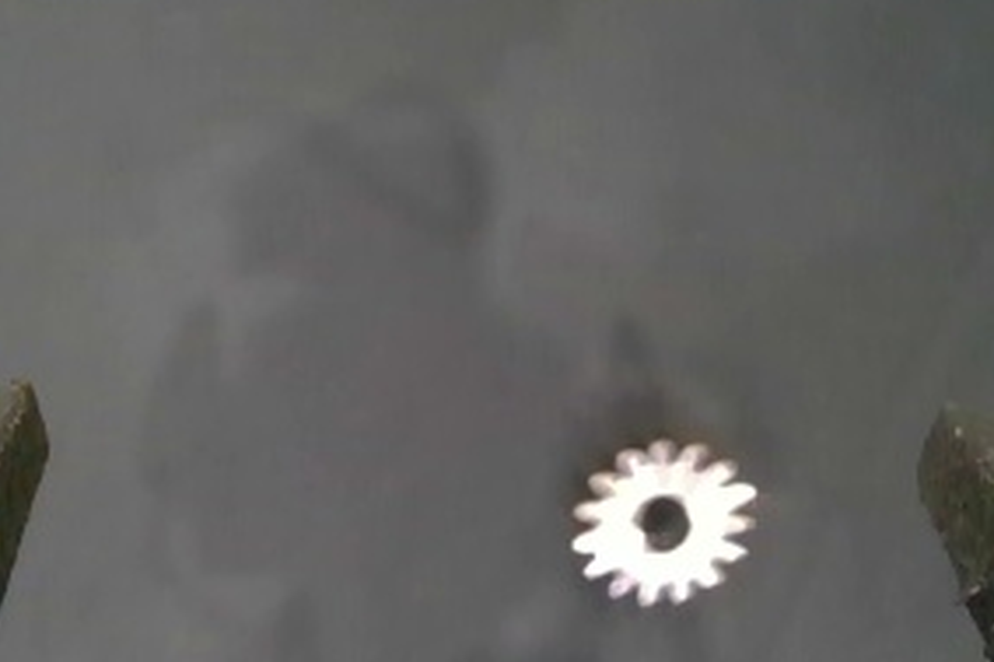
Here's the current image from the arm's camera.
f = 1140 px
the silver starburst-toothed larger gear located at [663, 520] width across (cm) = 4.2
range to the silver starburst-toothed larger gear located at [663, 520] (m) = 0.287
